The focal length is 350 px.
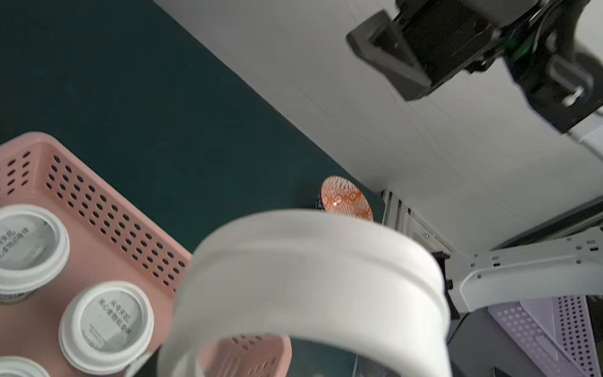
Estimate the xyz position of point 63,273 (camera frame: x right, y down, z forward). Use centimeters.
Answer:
(-24.3, 8.1, 36.3)

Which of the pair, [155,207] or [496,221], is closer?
[155,207]

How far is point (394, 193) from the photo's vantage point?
80.3 centimetres

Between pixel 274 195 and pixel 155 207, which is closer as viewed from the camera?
pixel 155 207

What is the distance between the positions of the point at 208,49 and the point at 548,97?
0.644 m

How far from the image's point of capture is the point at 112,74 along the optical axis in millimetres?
527

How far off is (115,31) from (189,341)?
0.646 meters

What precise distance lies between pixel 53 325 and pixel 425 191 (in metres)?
0.681

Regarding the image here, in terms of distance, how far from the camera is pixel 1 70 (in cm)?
43.1

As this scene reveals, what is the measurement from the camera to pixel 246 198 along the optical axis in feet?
1.838

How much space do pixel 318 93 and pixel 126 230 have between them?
18.73 inches

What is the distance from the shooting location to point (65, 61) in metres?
0.490

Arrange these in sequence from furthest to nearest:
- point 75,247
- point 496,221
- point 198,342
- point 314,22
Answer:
1. point 496,221
2. point 314,22
3. point 75,247
4. point 198,342

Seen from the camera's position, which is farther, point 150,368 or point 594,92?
point 594,92

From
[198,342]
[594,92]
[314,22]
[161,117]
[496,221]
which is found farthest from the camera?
[496,221]

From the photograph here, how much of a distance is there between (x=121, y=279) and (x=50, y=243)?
103 mm

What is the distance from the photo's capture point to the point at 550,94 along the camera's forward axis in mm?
290

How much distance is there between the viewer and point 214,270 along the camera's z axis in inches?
2.85

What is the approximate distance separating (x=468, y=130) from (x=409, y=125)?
11.0 cm

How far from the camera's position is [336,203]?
602mm

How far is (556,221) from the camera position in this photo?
0.724 metres

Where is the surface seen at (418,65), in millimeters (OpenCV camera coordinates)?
(86, -86, 254)

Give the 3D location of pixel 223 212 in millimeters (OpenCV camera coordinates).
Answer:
(-115, 32, 520)
